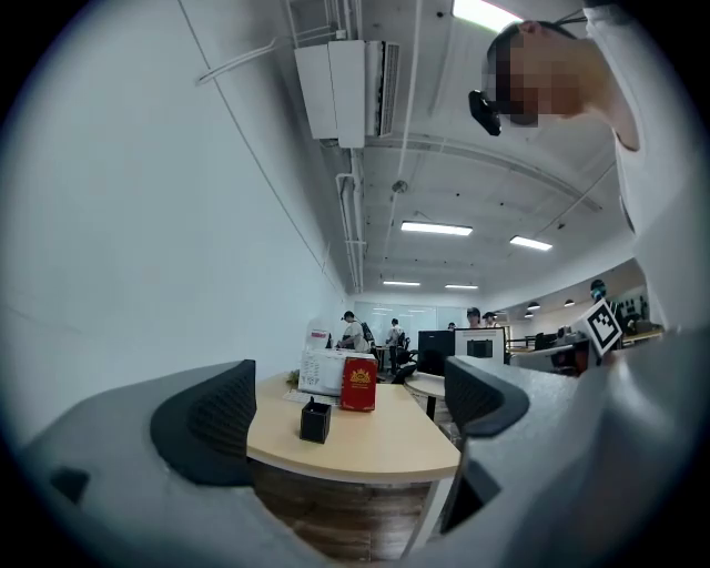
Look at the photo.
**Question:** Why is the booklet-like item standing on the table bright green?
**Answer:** It isn't green; the item standing on the table is red with gold markings.

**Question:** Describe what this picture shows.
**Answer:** A gripper's two dark jaws face a light wooden table holding a small black box, a red item and a white box, in a busy office with several people.

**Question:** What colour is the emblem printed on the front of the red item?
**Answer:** Gold

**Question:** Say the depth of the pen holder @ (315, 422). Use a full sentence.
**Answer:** The distance from the camera to the pen holder @ (315, 422) is 0.46 meters.

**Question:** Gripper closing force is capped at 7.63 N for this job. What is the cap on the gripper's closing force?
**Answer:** 7.63 N

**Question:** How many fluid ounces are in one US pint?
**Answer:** 16 fluid ounces

